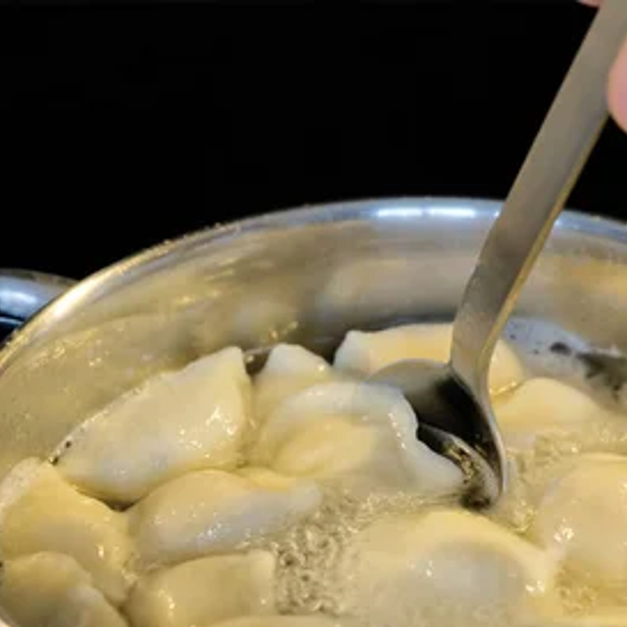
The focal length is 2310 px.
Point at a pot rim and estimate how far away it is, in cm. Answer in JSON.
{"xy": [439, 210], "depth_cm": 55.1}
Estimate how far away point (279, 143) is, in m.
0.68
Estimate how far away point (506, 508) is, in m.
0.52
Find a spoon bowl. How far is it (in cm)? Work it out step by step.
Location: (453, 426)
Edges: (407, 361), (501, 494)
Span in pixels = √((501 − 407)² + (494 − 361)²) = 163 px
Physical span ≈ 3.8 cm
Distance = focal length × physical span ÷ span in pixels = 2310 × 3.8 ÷ 163 = 53.9 cm
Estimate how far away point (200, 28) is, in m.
0.69
